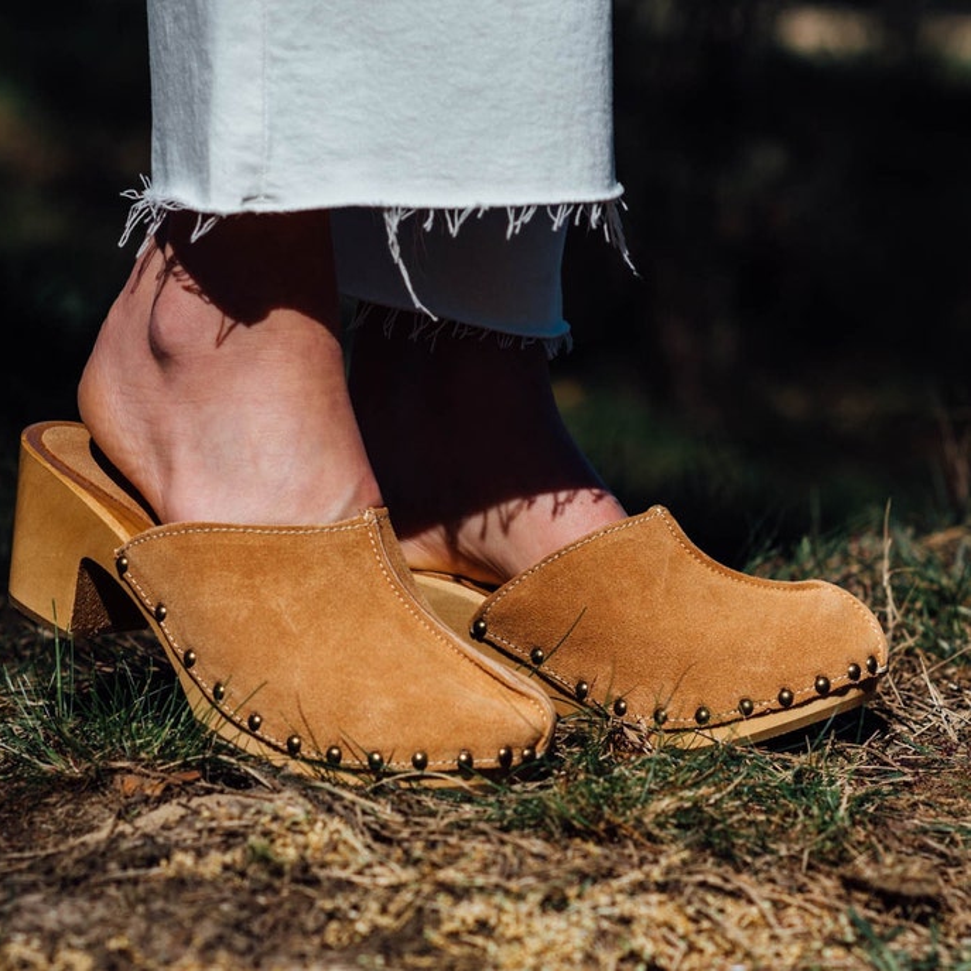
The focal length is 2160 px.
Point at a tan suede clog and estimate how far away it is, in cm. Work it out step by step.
Pixel: (273, 625)
Opposite edges: (19, 502), (544, 752)
Apparent span = √((544 - 19)² + (752 - 502)²) = 581 px
True span ≈ 23.0 cm
Depth = focal length · true span / apparent span = 2160 · 23.0 / 581 = 85.5 cm
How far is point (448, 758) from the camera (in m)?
0.83
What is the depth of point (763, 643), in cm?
90.2
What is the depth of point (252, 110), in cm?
80.7
